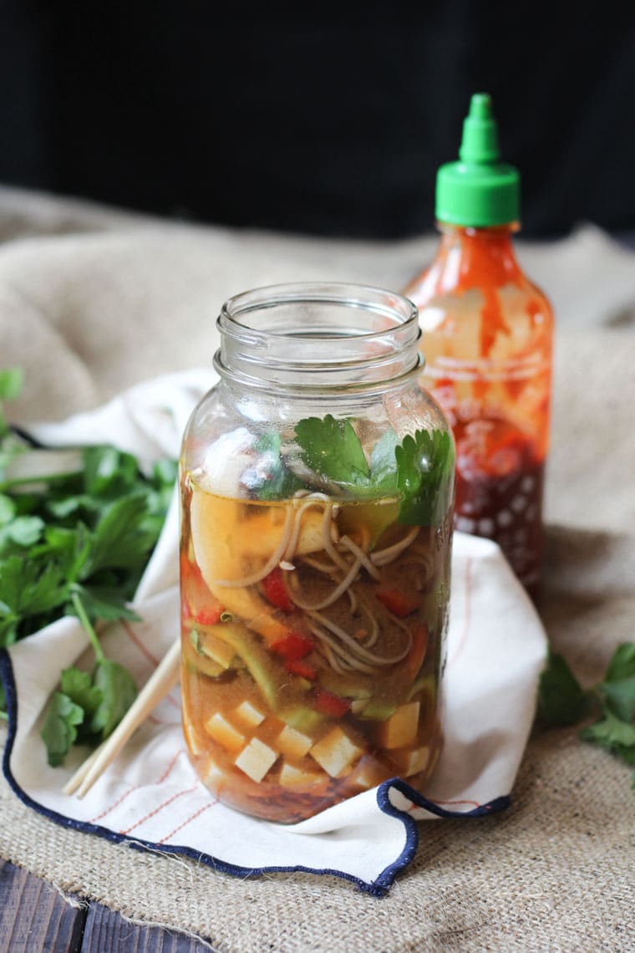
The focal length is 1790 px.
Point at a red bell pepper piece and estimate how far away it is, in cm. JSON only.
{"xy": [197, 596], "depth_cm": 63.6}
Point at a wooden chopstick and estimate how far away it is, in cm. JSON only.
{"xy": [129, 722], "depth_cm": 67.9}
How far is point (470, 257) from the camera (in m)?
0.759
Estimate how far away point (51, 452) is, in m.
0.821
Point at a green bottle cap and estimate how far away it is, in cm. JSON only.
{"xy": [478, 175], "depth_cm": 73.4}
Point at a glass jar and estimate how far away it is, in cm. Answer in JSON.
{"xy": [313, 551], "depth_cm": 60.4}
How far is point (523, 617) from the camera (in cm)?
72.9
